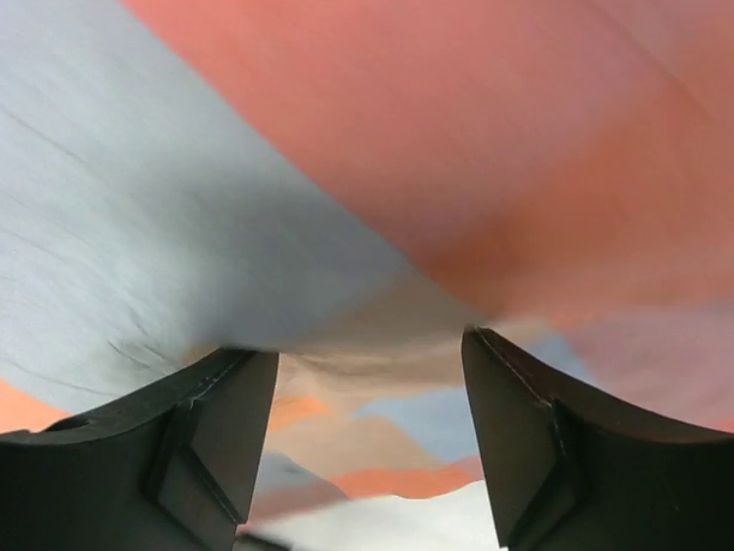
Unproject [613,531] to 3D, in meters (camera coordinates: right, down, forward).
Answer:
(0.033, 0.034, 0.062)

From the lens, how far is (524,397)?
90 mm

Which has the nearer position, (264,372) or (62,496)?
(62,496)

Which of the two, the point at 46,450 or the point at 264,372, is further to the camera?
the point at 264,372

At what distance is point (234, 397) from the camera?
106 millimetres

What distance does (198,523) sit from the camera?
8.5 centimetres

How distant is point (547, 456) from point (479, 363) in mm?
49

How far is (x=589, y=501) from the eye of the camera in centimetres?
6.5

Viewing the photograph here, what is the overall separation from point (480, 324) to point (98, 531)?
105 millimetres

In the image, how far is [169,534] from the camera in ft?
0.244

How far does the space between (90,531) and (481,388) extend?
94 millimetres

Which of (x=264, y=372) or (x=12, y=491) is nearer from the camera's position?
(x=12, y=491)

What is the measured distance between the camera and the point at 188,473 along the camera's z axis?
0.080 m

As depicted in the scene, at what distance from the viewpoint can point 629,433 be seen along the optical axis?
6.3 centimetres

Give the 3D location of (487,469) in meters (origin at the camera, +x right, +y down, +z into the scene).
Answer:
(0.031, 0.050, 0.120)

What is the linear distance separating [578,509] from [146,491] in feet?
0.202

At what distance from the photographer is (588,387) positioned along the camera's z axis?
91mm

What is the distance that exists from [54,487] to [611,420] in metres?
0.074

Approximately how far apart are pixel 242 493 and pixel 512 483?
0.062 meters

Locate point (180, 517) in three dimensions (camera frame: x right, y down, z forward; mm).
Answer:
(-30, 39, 77)

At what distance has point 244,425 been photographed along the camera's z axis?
11.2 cm
